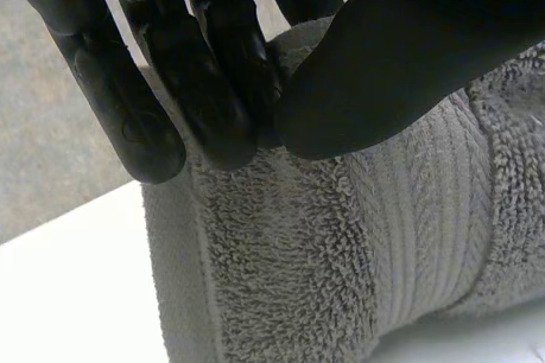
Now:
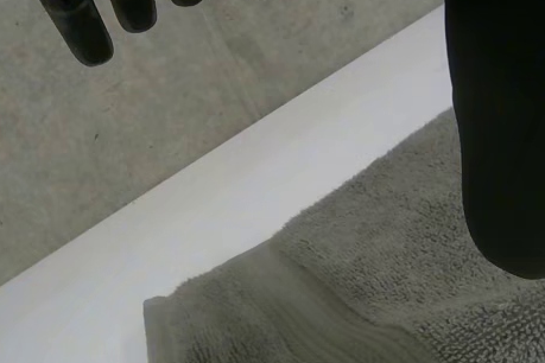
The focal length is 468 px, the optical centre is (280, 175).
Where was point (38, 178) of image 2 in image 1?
[80, 126]
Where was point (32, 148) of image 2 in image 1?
[78, 95]
